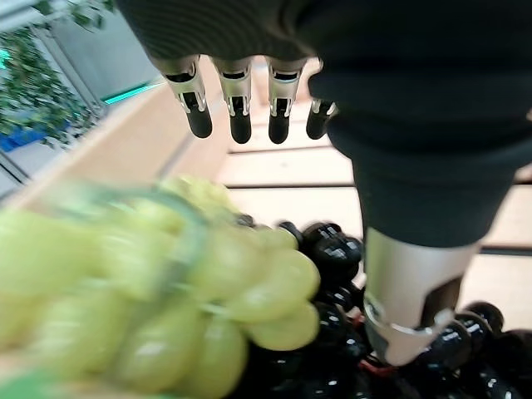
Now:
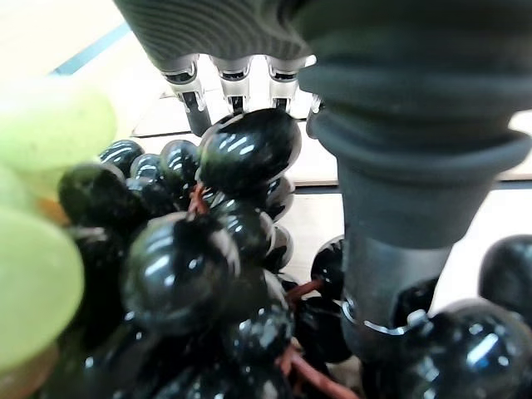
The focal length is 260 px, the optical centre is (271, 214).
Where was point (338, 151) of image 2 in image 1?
on the gripper
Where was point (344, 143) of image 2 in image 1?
on the gripper
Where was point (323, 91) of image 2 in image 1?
on the gripper
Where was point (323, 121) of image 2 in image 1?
on the gripper
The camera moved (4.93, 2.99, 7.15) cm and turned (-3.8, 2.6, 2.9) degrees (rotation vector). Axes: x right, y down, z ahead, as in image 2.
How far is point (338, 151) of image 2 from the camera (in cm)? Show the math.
Same point in image 1: it moves with the camera, so can't triangulate
Estimated depth: about 6.3 cm
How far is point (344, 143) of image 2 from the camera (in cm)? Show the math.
Same point in image 1: it moves with the camera, so can't triangulate
Estimated depth: about 6.1 cm
